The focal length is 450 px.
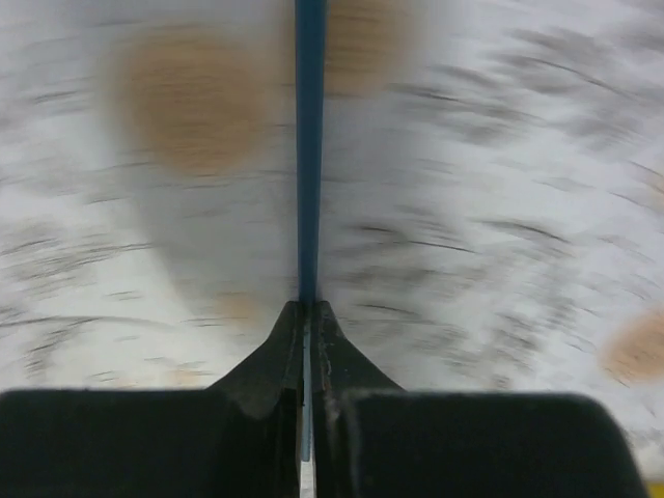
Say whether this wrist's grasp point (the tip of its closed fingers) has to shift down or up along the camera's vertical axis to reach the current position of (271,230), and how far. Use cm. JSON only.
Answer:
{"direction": "up", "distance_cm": 2.5}

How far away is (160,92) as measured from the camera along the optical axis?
4.31 inches

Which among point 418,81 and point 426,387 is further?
point 426,387

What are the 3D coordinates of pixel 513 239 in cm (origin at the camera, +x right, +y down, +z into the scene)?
(5.5, -0.3, 14.0)

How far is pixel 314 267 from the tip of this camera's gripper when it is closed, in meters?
0.02

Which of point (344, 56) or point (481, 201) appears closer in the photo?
point (344, 56)

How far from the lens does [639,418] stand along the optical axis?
0.20m

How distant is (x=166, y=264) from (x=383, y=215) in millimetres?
69

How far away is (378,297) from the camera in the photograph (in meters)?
0.15

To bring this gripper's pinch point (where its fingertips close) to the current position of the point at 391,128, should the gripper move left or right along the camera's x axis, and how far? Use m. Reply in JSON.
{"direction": "right", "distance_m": 0.024}

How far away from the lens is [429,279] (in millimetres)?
147

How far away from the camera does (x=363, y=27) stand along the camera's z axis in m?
0.10

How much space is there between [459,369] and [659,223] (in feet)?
0.27

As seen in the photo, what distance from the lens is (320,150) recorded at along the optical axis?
121 millimetres

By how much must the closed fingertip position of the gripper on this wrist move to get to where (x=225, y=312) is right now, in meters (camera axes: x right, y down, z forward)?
(-0.028, 0.002, 0.001)

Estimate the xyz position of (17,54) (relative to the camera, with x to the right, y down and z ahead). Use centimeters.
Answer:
(-7.5, -4.6, 10.2)

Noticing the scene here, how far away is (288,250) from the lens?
138mm

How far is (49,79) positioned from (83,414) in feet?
0.34

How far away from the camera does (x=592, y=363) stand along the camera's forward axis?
17.5 centimetres

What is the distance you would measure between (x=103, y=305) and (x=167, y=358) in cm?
3.1

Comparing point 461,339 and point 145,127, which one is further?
point 461,339

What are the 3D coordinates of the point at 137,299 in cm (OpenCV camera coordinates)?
(-6.5, 1.7, 14.5)

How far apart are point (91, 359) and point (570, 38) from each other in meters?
0.18

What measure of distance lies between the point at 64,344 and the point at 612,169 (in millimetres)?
185

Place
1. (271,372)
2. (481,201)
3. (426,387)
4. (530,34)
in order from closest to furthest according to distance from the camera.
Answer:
1. (271,372)
2. (530,34)
3. (481,201)
4. (426,387)

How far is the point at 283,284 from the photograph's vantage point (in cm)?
14.5

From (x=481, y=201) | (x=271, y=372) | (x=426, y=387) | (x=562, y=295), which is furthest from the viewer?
(x=426, y=387)
